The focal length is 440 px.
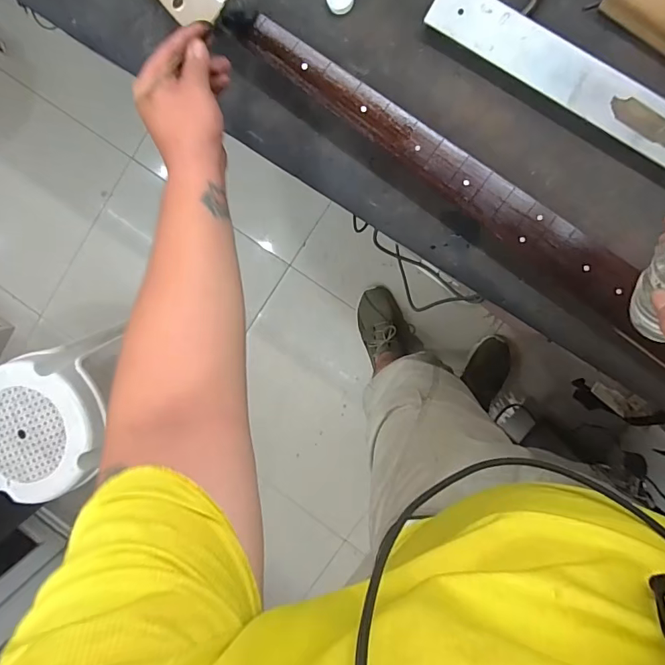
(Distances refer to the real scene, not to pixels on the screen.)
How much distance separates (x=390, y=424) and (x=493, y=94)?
1.479 feet

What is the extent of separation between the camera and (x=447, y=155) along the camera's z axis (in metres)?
0.45

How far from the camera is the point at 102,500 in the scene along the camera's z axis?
0.28 metres

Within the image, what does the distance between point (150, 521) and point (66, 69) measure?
1452mm

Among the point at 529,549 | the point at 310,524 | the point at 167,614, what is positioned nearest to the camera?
the point at 167,614

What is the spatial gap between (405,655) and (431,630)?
0.066 feet

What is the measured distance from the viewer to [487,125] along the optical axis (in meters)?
0.47

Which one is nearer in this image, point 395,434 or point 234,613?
point 234,613

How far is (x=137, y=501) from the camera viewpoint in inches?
10.45

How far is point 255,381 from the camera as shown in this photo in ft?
4.48

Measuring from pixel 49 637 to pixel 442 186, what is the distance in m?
0.45

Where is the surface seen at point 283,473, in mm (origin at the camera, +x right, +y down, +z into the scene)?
(-144, 403, 1384)

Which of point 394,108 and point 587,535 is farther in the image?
point 394,108

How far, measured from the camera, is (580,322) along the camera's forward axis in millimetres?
499

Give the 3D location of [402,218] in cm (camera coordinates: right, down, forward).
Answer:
(8.3, -13.8, 50.7)

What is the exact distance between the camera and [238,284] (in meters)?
0.41

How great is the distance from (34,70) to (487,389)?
1572 millimetres

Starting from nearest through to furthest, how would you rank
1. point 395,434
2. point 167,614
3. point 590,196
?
point 167,614, point 590,196, point 395,434

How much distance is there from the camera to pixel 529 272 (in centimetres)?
48.4

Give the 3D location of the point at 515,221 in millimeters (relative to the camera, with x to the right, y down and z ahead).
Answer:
(196, -122, 458)

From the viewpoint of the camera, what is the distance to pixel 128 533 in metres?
0.25

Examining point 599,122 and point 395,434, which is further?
point 395,434

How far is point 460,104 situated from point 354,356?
3.046 feet
